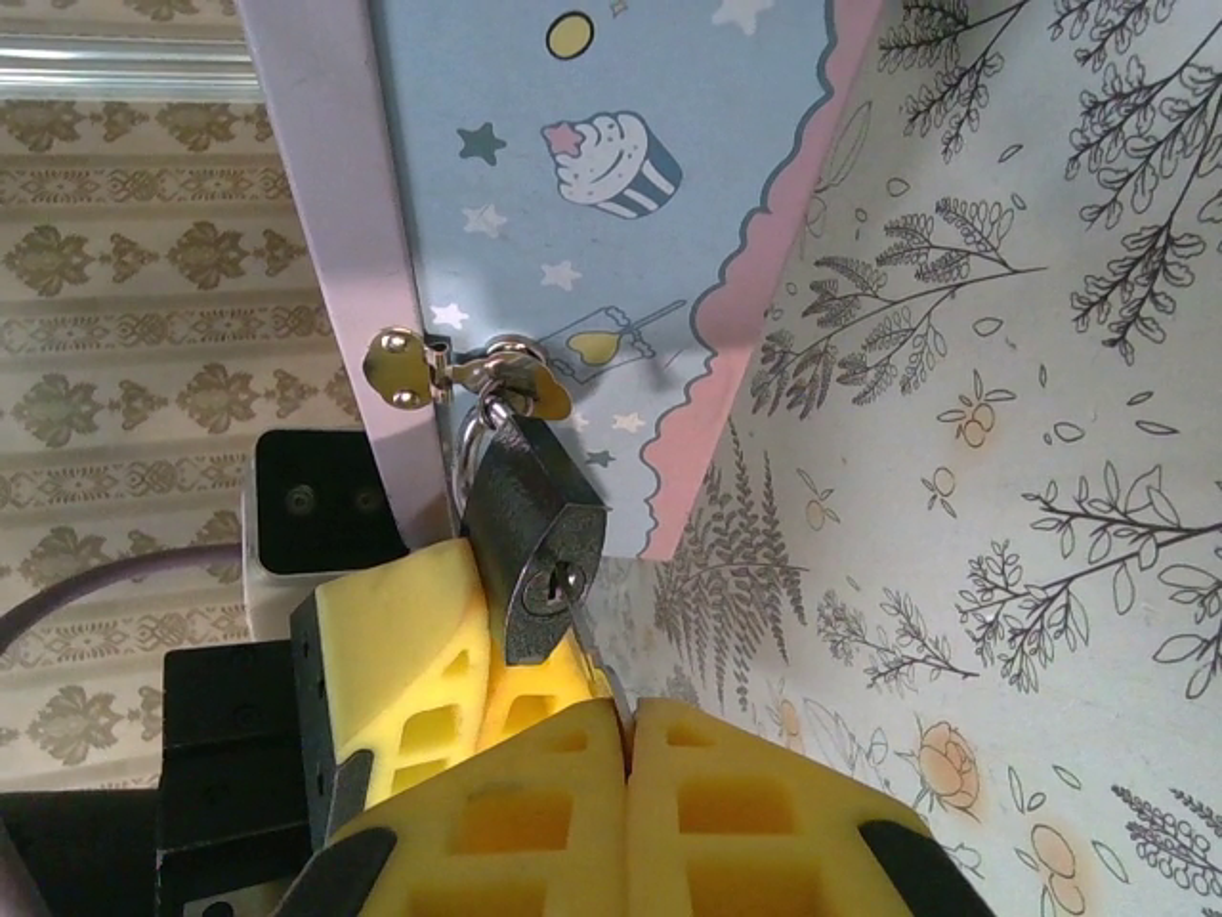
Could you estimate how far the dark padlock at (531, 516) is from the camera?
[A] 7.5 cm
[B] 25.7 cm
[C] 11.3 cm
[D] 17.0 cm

[C]

